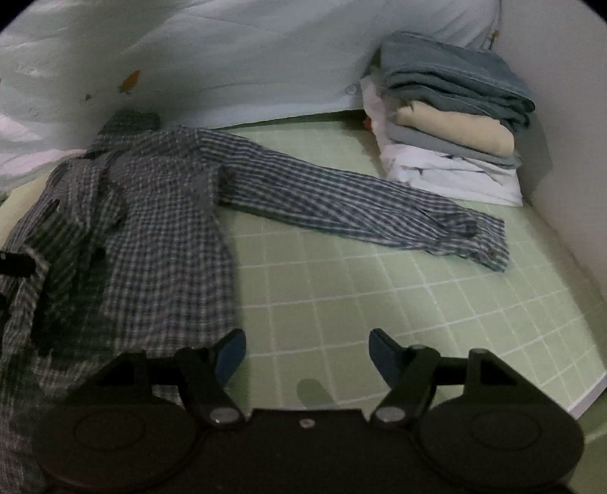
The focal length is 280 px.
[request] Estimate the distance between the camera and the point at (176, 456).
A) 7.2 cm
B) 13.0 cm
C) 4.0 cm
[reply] C) 4.0 cm
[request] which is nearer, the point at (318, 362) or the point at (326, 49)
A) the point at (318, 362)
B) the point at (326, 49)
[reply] A) the point at (318, 362)
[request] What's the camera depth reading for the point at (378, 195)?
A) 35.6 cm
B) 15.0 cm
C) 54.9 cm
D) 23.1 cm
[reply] A) 35.6 cm
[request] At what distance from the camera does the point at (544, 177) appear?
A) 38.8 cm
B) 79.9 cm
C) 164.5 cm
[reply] A) 38.8 cm
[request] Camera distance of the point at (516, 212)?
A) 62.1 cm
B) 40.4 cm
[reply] B) 40.4 cm
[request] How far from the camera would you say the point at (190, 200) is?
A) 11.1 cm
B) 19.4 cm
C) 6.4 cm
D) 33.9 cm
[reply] D) 33.9 cm
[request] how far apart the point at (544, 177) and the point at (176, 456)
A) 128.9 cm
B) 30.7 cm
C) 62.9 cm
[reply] C) 62.9 cm
